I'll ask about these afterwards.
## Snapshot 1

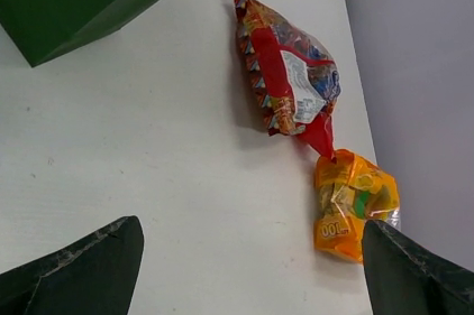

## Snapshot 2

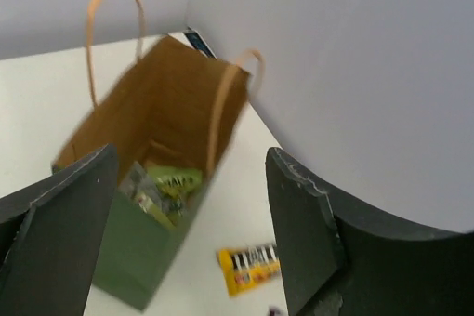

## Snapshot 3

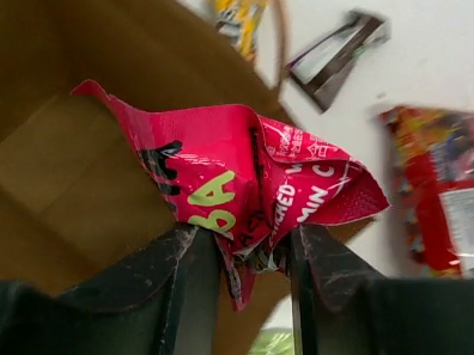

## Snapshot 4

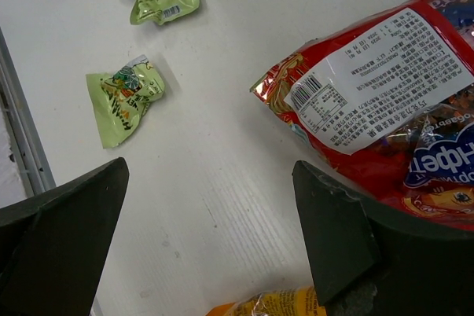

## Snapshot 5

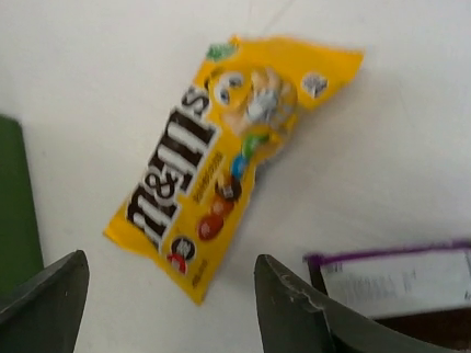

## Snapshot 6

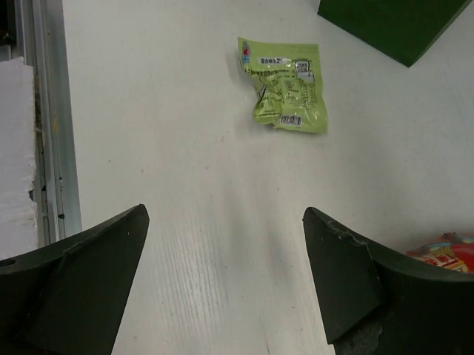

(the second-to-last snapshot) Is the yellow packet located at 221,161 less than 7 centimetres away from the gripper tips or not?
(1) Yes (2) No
(1)
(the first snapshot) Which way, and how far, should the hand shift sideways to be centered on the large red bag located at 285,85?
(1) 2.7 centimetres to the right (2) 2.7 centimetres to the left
(1)
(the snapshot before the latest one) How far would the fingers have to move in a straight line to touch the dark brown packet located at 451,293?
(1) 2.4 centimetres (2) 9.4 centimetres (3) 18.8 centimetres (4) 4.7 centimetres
(2)
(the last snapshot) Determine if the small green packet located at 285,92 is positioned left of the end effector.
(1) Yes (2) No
(2)
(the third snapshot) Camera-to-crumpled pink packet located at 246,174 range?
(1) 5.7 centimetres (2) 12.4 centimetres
(2)
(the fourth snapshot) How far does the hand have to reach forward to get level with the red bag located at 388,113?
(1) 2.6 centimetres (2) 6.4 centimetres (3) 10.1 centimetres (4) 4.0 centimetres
(4)
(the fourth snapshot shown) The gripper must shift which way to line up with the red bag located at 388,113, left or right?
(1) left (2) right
(2)
